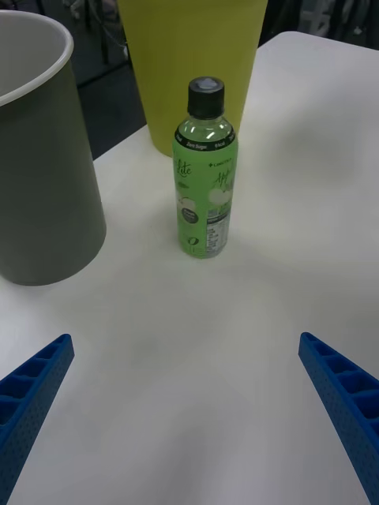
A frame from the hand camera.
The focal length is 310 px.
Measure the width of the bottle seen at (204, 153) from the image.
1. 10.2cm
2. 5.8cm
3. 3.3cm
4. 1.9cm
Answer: 2
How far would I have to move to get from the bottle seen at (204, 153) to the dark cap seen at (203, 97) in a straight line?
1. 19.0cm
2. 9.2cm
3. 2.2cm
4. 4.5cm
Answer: 4
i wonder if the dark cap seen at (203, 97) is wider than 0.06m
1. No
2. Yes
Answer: 1
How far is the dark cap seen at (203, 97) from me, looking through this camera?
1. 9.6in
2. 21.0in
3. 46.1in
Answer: 1
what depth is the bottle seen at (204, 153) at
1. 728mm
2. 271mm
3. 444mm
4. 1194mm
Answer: 2
